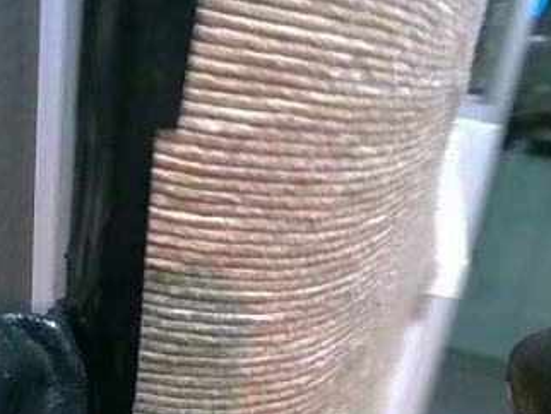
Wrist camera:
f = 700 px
Q1. Could you estimate how far point (190, 182) is from the camera in inches? Tell me briefly.
A1. Depth: 3.0in.

Q2. What's the depth to point (14, 41) in inches? Tell me briefly.
A2. Depth: 3.1in.

Q3. Not the pixel distance, the real one: how far is point (260, 178) from point (310, 312) in inches? Tell me briefly.
A3. Roughly 0.8in.

Q4. Depth estimate for point (310, 312), please. Give it in inches. Tell me briefly.
A4. Around 3.5in.

Q5. distance camera point (260, 178)
Give it in inches. Tell me briefly.
A5. Roughly 3.0in.

Q6. What distance separates point (142, 94) from the camera in inches? Tell me briefly.
A6. Around 2.8in.

